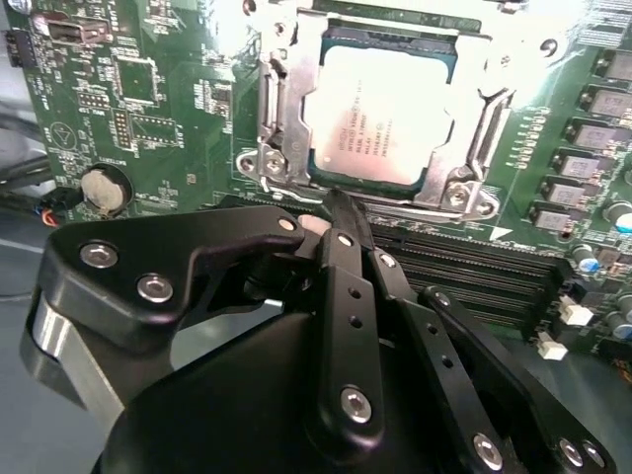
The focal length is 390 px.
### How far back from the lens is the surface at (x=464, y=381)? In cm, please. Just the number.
8.1

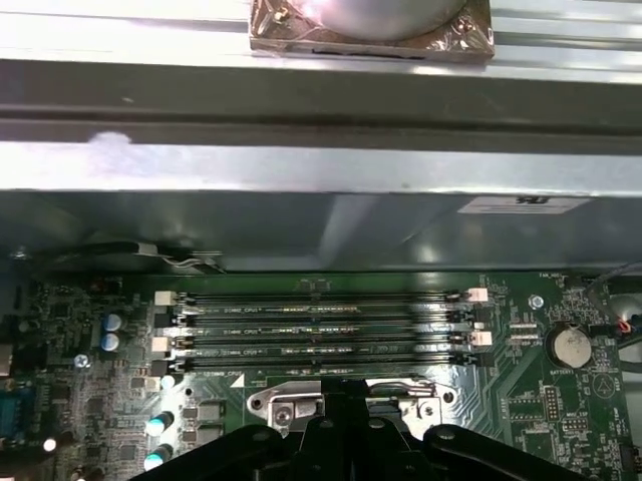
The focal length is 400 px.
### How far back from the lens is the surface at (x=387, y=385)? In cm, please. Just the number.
19.5

